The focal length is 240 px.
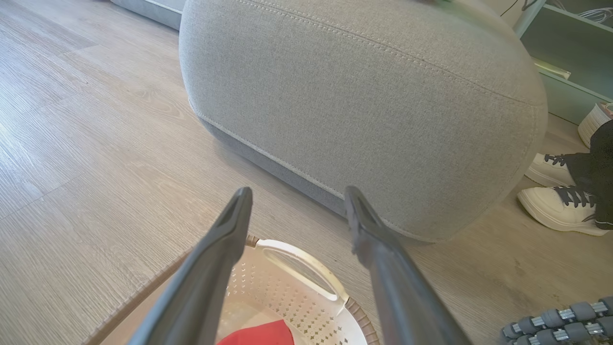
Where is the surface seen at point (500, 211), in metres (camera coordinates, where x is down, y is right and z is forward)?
(0.122, 0.522, 0.608)

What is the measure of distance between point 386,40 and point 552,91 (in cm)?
153.3

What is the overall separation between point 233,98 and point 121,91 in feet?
1.58

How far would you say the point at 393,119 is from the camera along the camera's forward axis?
10.65 inches

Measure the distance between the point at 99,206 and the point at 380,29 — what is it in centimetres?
52.5

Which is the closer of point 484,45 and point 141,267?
point 484,45

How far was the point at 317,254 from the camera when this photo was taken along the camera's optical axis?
1.406 ft

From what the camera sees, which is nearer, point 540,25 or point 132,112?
point 132,112

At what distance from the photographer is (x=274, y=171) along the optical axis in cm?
46.3

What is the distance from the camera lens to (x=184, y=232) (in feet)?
1.34

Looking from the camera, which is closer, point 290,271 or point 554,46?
point 290,271

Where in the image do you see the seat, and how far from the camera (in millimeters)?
[364,96], 276 millimeters

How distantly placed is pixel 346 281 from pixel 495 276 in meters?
0.33

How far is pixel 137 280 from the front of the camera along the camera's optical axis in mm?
343

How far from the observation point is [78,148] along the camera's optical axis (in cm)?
48.4

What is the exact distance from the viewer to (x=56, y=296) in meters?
0.31

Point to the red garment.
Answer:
(258, 335)

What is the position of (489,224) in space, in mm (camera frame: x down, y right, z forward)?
(147, 462, 570)

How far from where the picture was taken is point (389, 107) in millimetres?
268
